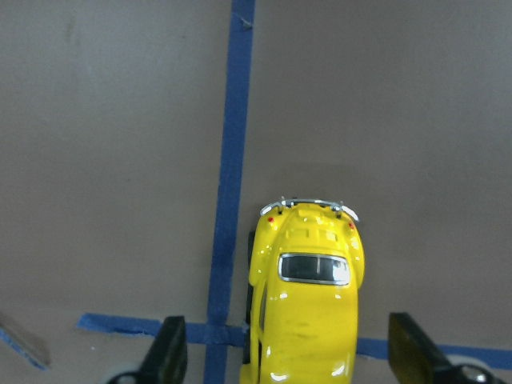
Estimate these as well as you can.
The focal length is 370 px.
For the fingers to point right at the yellow beetle car near (306, 270), the wrist-cam view says move up.
